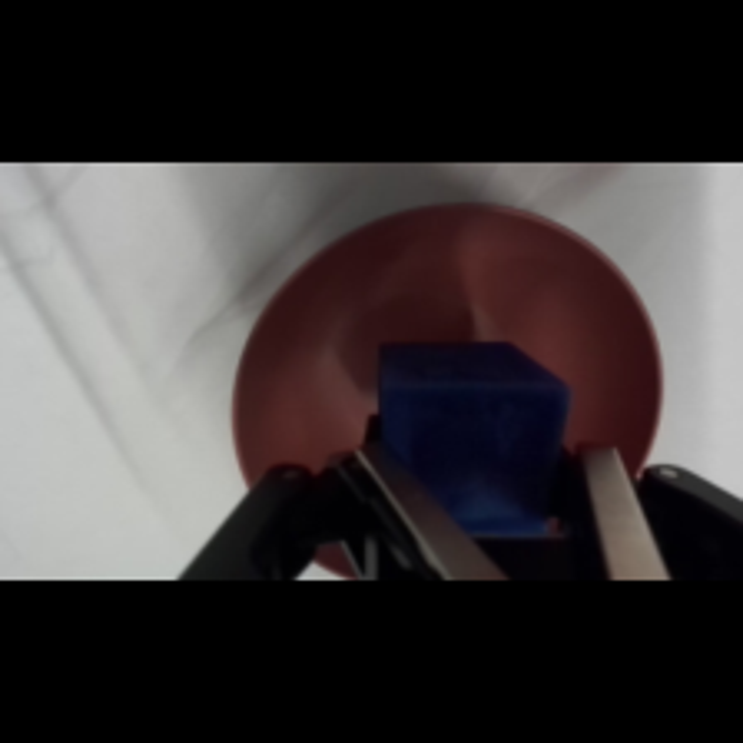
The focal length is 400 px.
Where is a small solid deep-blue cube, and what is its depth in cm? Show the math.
Position in the image: (482, 426)
Edges: (383, 439), (562, 439)
Size in the image = 562 - 383 = 179 px
Actual size ≈ 5.3 cm
Distance = focal length · actual size / size in the image = 400 · 5.3 / 179 = 11.8 cm
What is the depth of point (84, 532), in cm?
24.6
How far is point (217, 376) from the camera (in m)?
0.214
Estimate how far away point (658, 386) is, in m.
0.162
